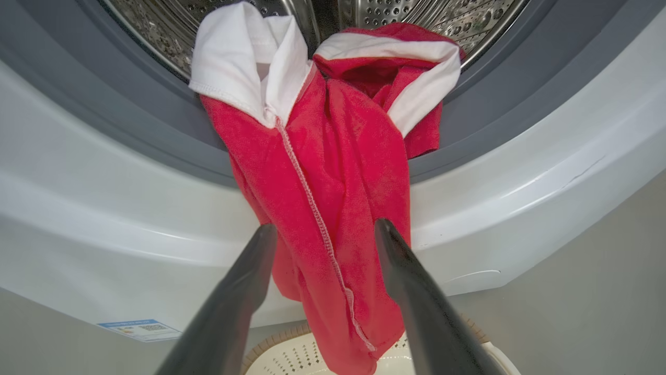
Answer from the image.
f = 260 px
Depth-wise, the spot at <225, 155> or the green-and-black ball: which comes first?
There isn't a green-and-black ball in this view.
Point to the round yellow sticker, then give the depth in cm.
This photo doesn't show any round yellow sticker.
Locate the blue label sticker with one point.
<138, 330>
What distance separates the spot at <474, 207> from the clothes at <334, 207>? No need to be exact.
15 cm
